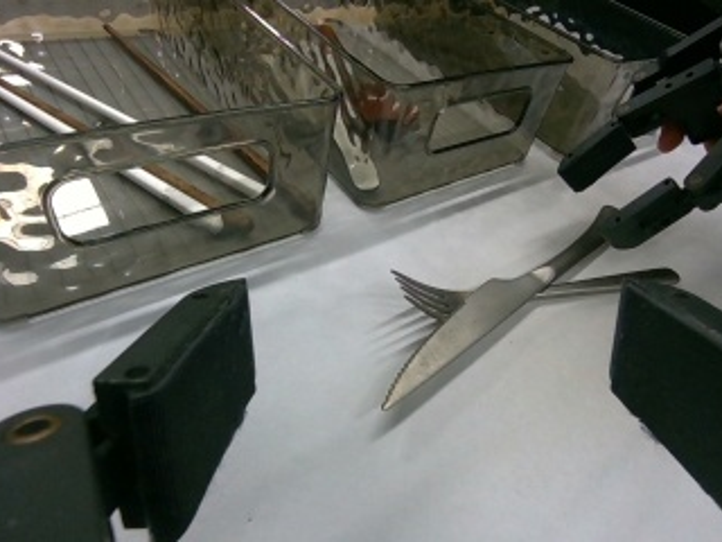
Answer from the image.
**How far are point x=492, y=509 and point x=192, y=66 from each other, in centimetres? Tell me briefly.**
About 33.3 centimeters, straight-line.

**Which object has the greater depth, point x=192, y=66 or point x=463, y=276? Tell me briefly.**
Point x=192, y=66.

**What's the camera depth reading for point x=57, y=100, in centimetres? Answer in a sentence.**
It's about 30.6 centimeters away.

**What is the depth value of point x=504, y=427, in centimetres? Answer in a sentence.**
I'd say 19.8 centimeters.

